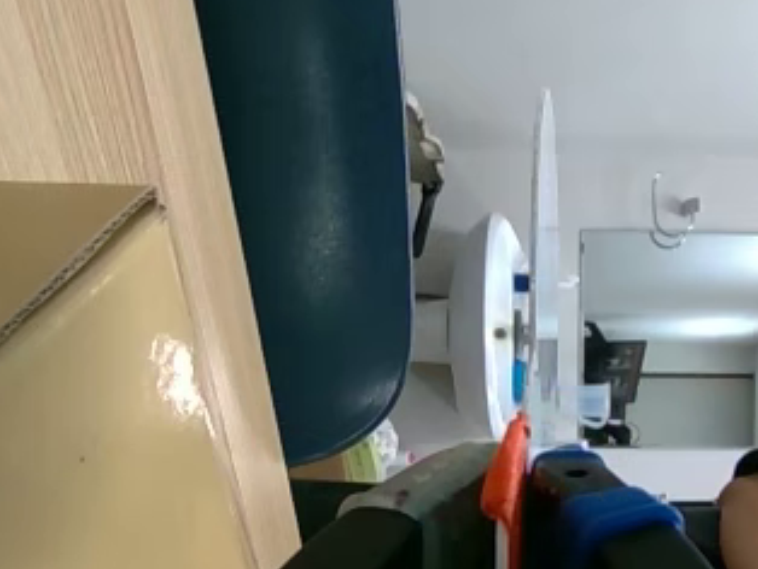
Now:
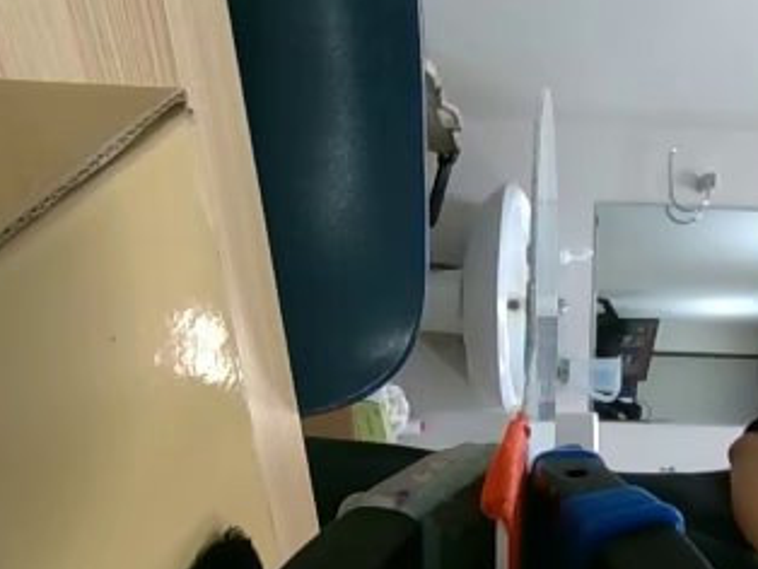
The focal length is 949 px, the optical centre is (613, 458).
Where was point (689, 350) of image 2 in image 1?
[677, 371]
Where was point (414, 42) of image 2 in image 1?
[395, 89]
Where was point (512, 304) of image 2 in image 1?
[500, 333]
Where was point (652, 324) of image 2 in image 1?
[640, 346]
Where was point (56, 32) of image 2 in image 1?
[29, 101]
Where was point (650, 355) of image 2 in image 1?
[638, 377]
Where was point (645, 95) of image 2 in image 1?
[628, 121]
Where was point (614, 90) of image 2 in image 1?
[596, 117]
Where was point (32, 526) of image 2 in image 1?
out of view
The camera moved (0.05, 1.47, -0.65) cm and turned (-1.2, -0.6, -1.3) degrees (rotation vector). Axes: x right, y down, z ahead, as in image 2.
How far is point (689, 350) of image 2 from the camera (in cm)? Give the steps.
In image 1: (677, 371)
Lens distortion: small
Corrected for the turn = (677, 371) rotated by (1.2, 0.6, 1.3) degrees = (689, 352)
Parallax in y = 352 − 350 = 2 px, too small to triangulate
Depth by eye ≈ 319.4 cm
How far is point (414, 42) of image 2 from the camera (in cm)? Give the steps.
In image 1: (395, 89)
Lens distortion: small
Corrected for the turn = (395, 89) rotated by (1.2, 0.6, 1.3) degrees = (412, 62)
Parallax in y = 62 − 42 = 20 px
Pixels from centre = 62 − 458 = -396 px
Depth = (focal length × move down − pixels from centre × move ahead) / parallax = (949 × 1.47 − (-396) × (-0.65)) / 20 = (1395.03 − 257.4) / 20 = 1137.63 / 20 = 56.9 cm
